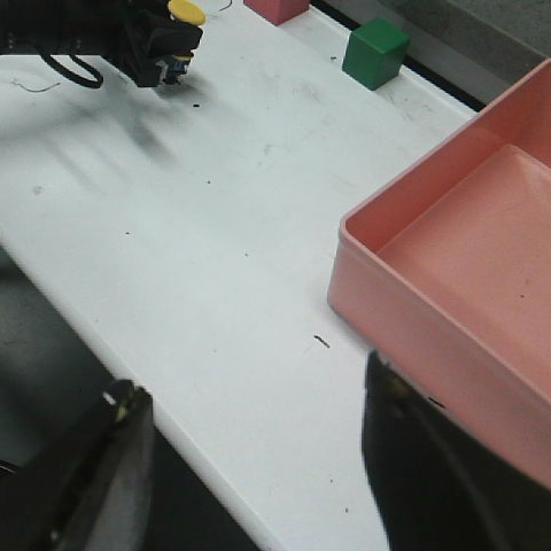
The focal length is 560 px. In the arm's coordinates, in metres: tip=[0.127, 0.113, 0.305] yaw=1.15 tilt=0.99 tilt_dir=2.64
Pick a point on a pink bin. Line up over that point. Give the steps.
Pink bin: pixel (474, 266)
Spot straight below the gripper: below the image
Error right in the image ≈ 0.230 m
Error up in the image ≈ 0.248 m
Image right, in the arm's axes = (cos(yaw), sin(yaw)) = (cos(1.15), sin(1.15)) = (0.408, 0.913)
Image up, in the arm's axes = (-sin(yaw), cos(yaw)) = (-0.913, 0.408)
Move = error right × image right + error up × image up = 0.230 × (0.408, 0.913) + 0.248 × (-0.913, 0.408) = (-0.133, 0.311) m
New position = tip + move = (0.127, 0.113) + (-0.133, 0.311) = (-0.006, 0.424) m
Distance to move = √((-0.133)² + 0.311²) = 0.338 m
Lined up to begin with (within 0.02 m)? 0.338 ≥ 0.02, so no
